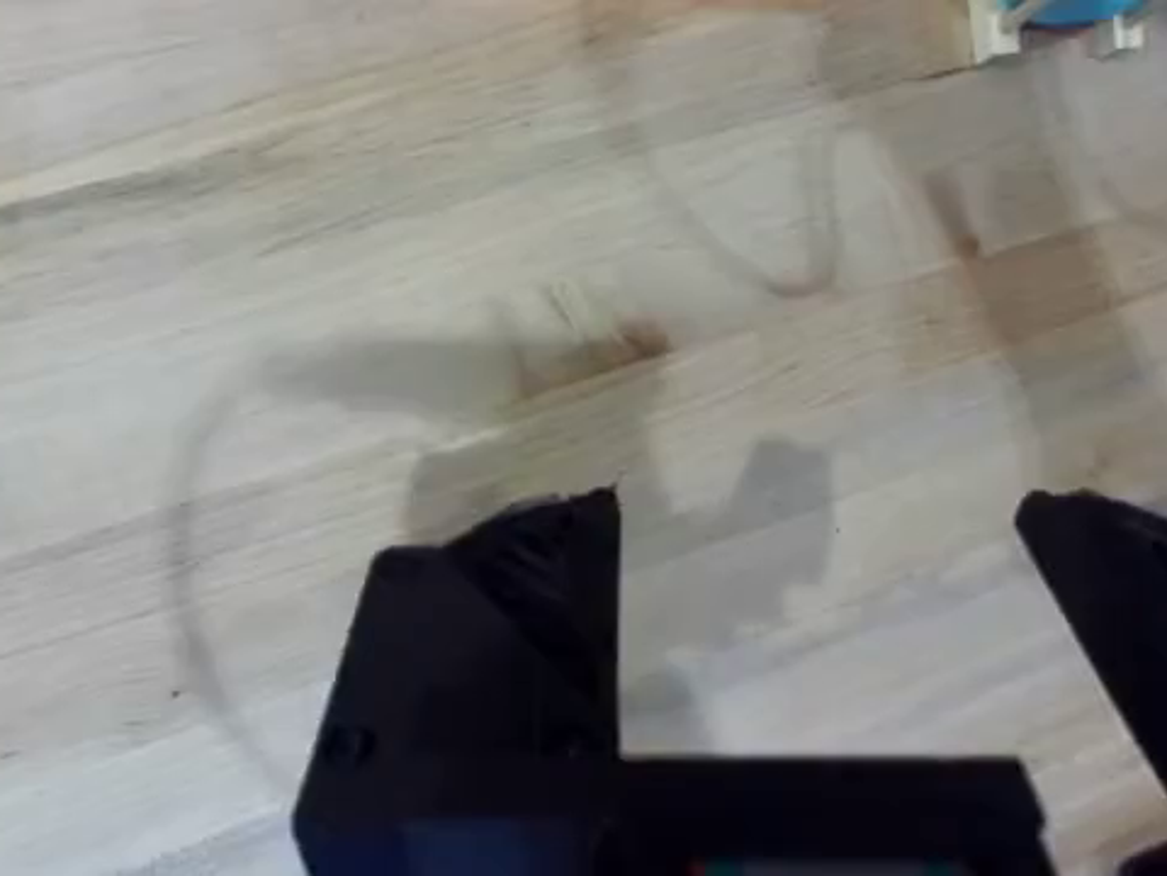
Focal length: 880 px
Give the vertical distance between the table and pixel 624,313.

0.0 cm

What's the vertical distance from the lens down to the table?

40.2 cm

